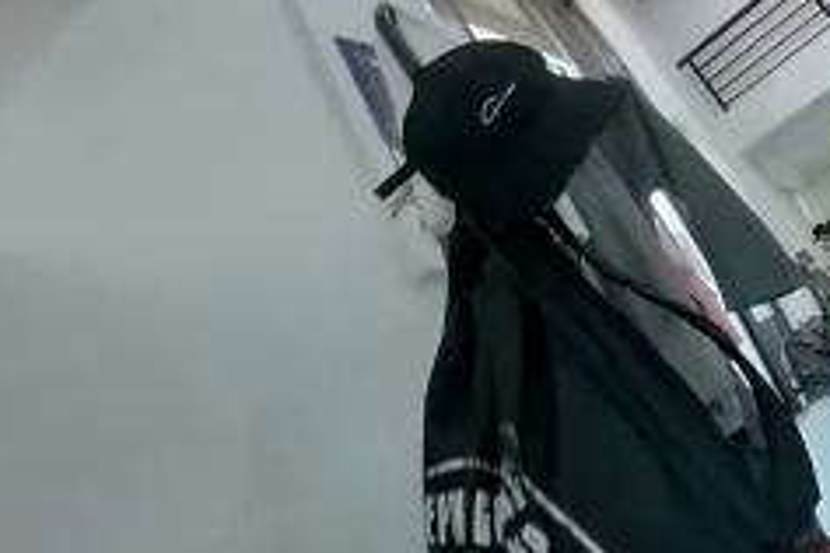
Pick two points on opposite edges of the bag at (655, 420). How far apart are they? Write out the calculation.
True size ≈ 31.4 cm
Edge pixels: (431, 377), (802, 449)
Size in pixels = sqrt((802 - 431)^2 + (449 - 377)^2) = 378 px
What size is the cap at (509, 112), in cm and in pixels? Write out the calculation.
True size ≈ 16.3 cm
Edge pixels: (468, 208), (535, 53)
Size in pixels = sqrt((535 - 468)^2 + (208 - 53)^2) = 169 px
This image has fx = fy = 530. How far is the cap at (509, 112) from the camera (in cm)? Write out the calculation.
Distance = focal length * true size / size in pixels = 530 * 16.3 / 169 = 51.1 cm
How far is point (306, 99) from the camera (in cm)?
131.0
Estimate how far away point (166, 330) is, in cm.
80.7
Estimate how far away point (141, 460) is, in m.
0.69
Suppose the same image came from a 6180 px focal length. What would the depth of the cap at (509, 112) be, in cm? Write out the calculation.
Distance = focal length * true size / size in pixels = 6180 * 16.3 / 169 = 596.1 cm
